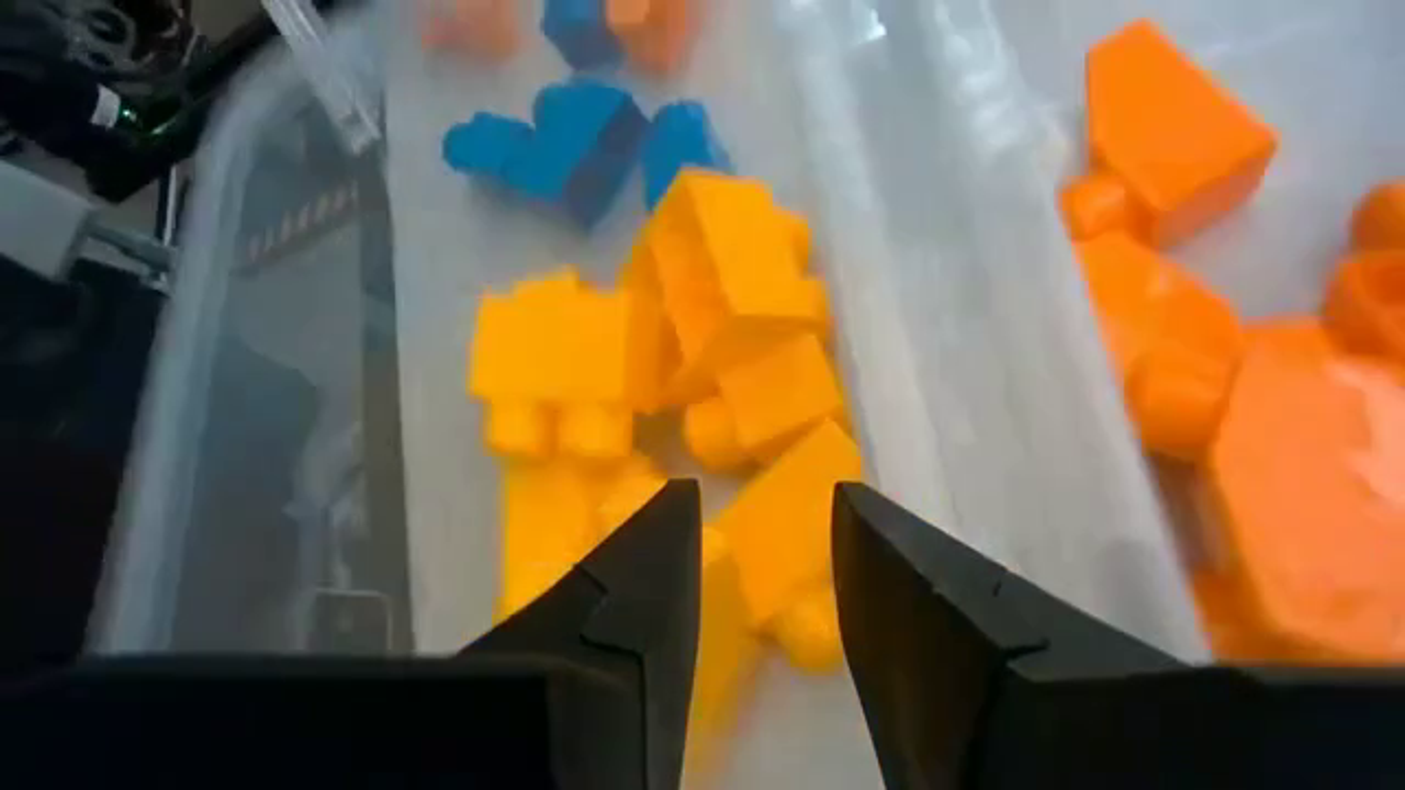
If the wrist camera were aimed at the orange block at (x=1182, y=145), which way should it pan to aim at the yellow block at (x=782, y=396), left or right?
1) right 2) left
2
If the image is cropped to the columns between its right edge and the orange block at (x=1182, y=145)'s center, is the yellow block at (x=782, y=396)'s center inside the crop?
1) no 2) yes
1
